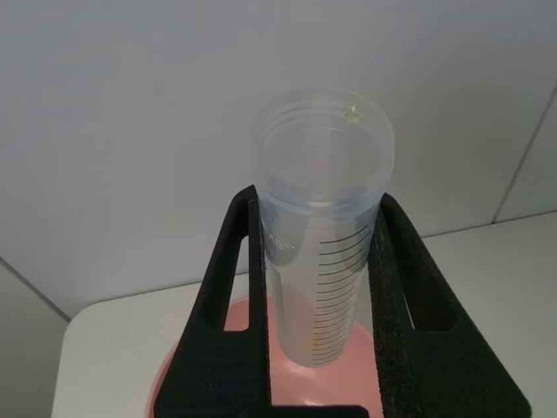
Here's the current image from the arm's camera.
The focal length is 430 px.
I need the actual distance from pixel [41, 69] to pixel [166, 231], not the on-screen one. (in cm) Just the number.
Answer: 14.7
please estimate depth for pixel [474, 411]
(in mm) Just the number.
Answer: 62
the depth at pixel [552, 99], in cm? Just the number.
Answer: 28.8
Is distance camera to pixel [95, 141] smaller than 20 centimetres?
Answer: no
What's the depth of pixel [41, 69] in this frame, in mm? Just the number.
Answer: 206
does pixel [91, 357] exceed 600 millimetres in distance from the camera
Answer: no
